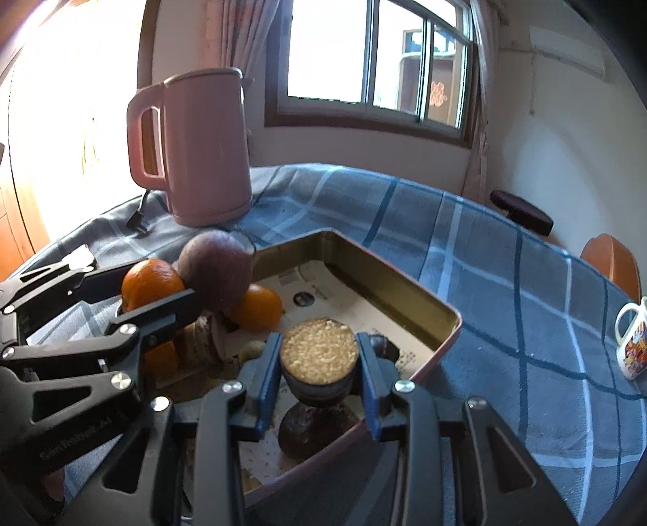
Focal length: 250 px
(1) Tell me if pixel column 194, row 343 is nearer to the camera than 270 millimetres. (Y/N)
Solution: Y
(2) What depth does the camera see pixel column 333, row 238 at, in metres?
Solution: ~0.230 metres
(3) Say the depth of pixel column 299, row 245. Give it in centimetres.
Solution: ~22.2 centimetres
